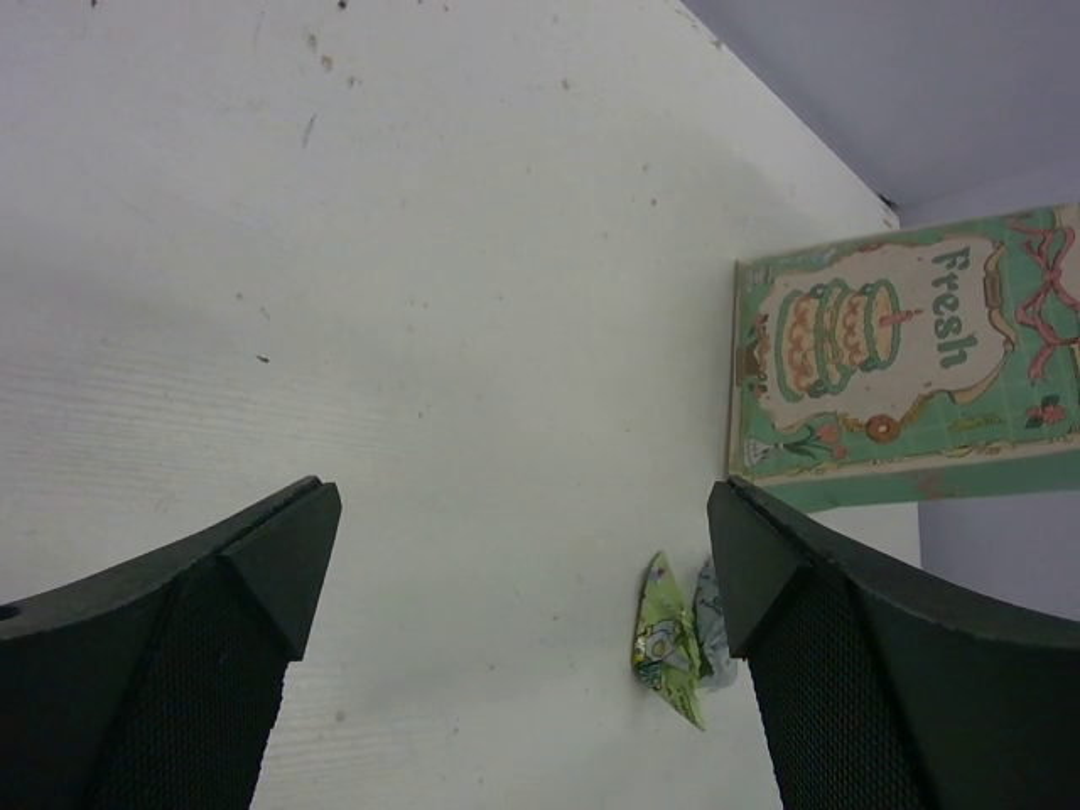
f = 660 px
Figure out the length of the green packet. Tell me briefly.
About 9.3 cm, I think.
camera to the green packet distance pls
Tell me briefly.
About 41.5 cm.
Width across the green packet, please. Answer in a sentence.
I'd put it at 3.8 cm.
